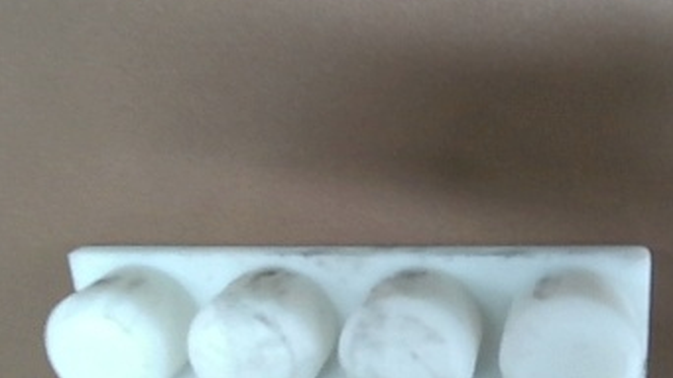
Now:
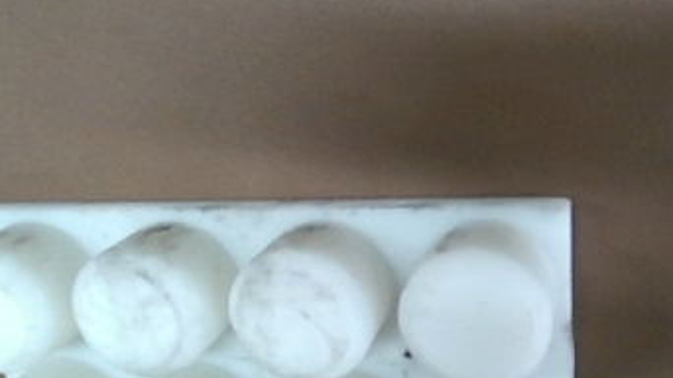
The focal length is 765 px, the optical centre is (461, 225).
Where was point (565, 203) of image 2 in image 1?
[645, 252]
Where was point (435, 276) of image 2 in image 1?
[539, 321]
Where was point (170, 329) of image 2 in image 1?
[283, 368]
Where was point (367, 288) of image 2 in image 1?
[469, 330]
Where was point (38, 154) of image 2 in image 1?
[144, 198]
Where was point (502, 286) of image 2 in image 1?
[594, 335]
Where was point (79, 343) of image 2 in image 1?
out of view
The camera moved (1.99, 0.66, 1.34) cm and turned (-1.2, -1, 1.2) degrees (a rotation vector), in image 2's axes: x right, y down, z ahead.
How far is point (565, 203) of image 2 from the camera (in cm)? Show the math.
Same point in image 1: (645, 252)
Lens distortion: small
Corrected for the turn = (645, 252) rotated by (1.2, 1, -1.2) degrees = (659, 232)
Parallax in x = 659 - 565 = 94 px
Pixels from centre = 659 - 461 = 198 px
Depth = (focal length * move right - pixels from centre * move ahead) / parallax = (765 * 1.99 - 198 * 1.34) / 94 = (1522.35 - 265.32) / 94 = 1257.03 / 94 = 13.4 cm
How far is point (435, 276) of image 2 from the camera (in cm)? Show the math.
Same point in image 1: (539, 321)
Lens distortion: small
Corrected for the turn = (539, 321) rotated by (1.2, 1, -1.2) degrees = (554, 303)
Parallax in x = 554 - 435 = 119 px
Pixels from centre = 554 - 461 = 93 px
Depth = (focal length * move right - pixels from centre * move ahead) / parallax = (765 * 1.99 - 93 * 1.34) / 119 = (1522.35 - 124.62) / 119 = 1397.73 / 119 = 11.7 cm
